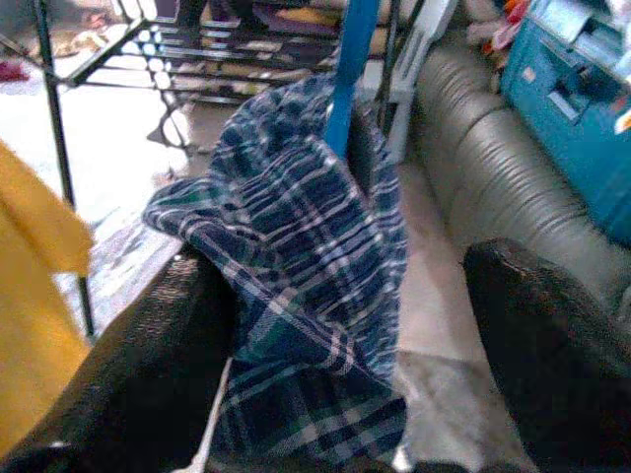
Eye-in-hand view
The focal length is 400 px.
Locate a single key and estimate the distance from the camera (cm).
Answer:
I can't answer that: there isn't a single key in the photo.
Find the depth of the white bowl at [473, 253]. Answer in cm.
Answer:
There isn't a white bowl in this view.
